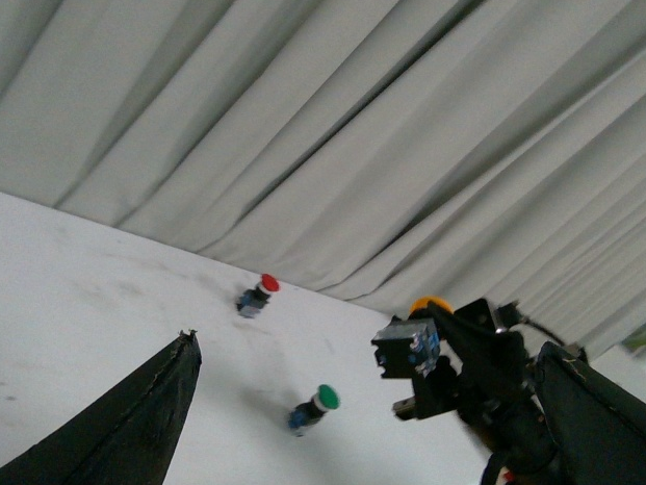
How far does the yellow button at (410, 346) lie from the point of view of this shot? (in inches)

11.6 in

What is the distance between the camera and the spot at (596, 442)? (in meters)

0.079 m

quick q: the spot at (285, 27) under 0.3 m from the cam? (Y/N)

N

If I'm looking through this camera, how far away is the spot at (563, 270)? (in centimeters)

131.5 cm

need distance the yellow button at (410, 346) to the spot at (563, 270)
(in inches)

48.9 in

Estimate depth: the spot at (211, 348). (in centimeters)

58.4 cm

